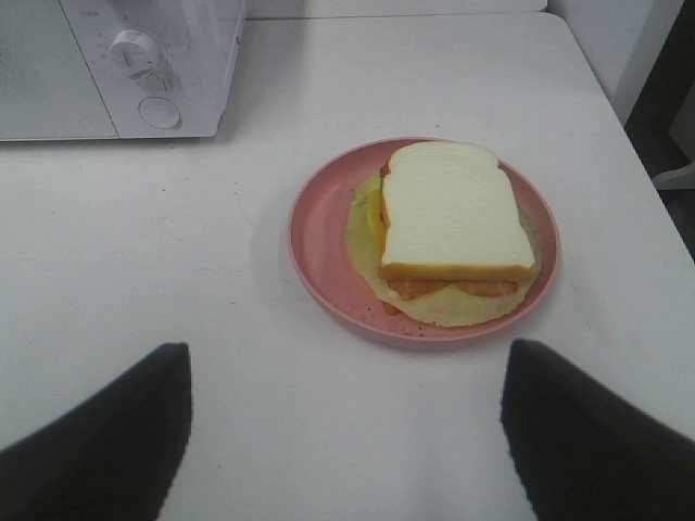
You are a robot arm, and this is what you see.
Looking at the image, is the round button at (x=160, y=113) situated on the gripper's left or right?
left

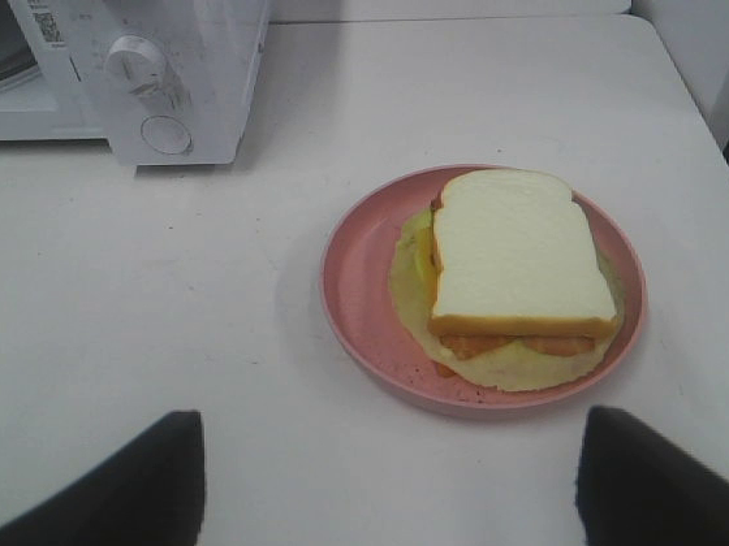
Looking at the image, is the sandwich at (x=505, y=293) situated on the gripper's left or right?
right

